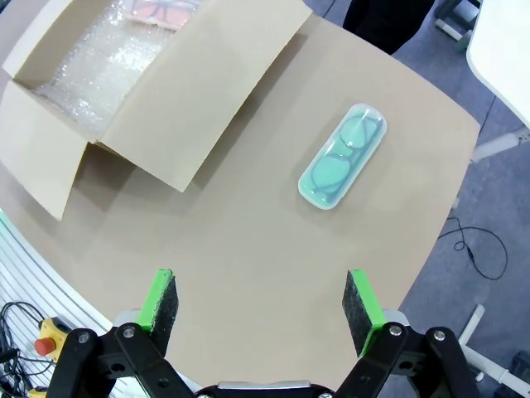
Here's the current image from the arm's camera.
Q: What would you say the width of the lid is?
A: I'd put it at 6.2 cm.
